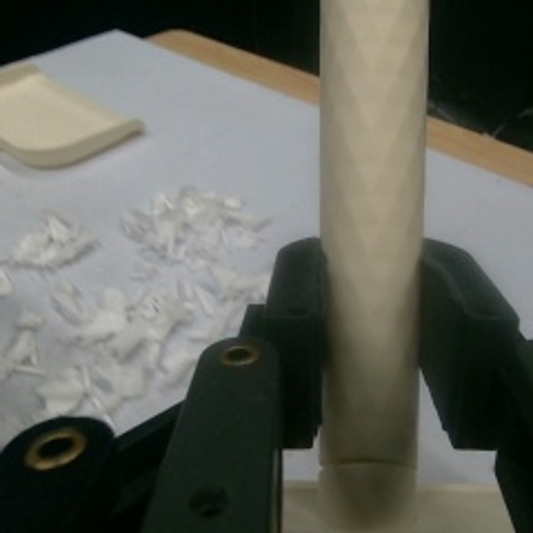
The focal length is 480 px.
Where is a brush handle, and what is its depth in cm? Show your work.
Pixel: (371, 167)
Edges: (327, 263), (418, 263)
Apparent size = 418 - 327 = 91 px
Actual size: about 1.8 cm
Distance = focal length * actual size / apparent size = 480 * 1.8 / 91 = 9.5 cm
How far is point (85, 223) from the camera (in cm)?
34.8
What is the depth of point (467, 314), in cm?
7.7
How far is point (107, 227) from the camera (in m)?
0.346
